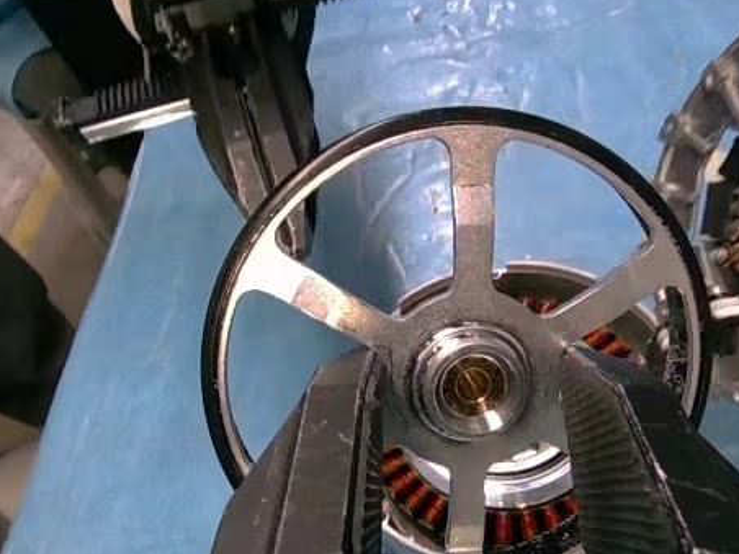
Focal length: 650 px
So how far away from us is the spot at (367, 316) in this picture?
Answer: Roughly 100 mm from the viewpoint.
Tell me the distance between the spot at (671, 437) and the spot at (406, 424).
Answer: It's about 42 mm.
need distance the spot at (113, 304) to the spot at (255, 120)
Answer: About 152 mm.
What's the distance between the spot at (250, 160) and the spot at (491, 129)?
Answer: The distance is about 82 mm.
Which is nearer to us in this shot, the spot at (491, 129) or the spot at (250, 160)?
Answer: Looks like the spot at (491, 129).
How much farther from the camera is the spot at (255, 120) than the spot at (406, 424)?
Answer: 68 mm behind.
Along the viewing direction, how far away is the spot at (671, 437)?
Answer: Its depth is about 69 mm.
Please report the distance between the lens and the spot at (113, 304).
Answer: About 285 mm from the camera.
